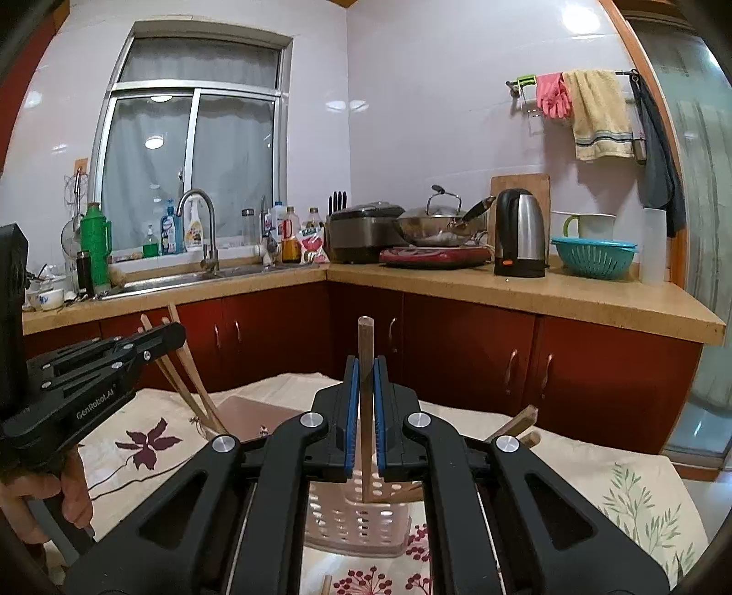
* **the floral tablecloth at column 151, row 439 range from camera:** 32.4 cm
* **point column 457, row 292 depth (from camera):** 60.3 cm
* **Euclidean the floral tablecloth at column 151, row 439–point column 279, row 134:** 165.5 cm
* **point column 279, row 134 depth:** 144.4 cm
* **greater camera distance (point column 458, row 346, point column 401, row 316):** point column 401, row 316
